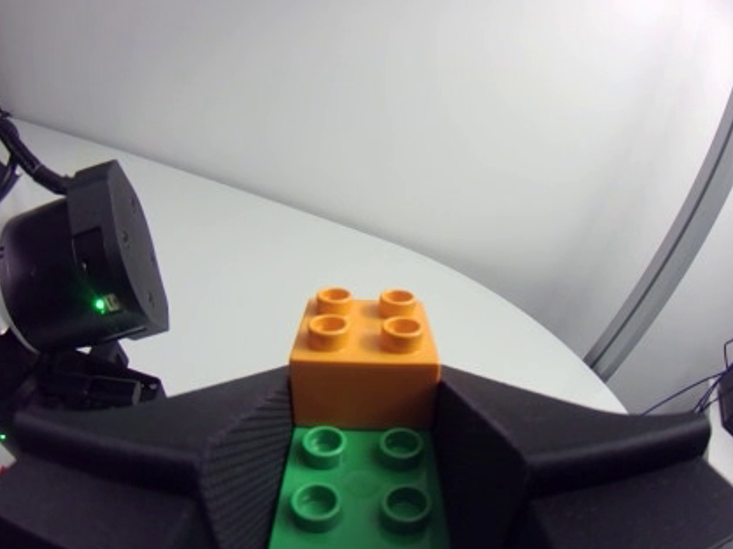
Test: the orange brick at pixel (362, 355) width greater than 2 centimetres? Yes
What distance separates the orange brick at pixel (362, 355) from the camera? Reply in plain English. It's about 8.5 centimetres away.
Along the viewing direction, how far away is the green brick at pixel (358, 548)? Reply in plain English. 6.3 centimetres.
